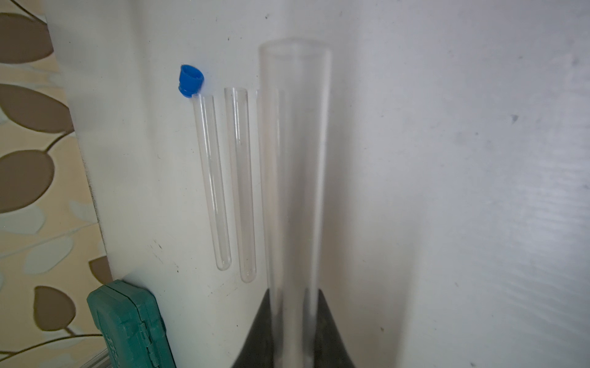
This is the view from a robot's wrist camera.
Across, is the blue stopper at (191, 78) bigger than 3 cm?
No.
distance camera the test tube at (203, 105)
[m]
0.174 m.
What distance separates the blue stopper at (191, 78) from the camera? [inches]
6.4 in.
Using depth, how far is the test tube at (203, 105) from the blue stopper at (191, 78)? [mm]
20 mm.
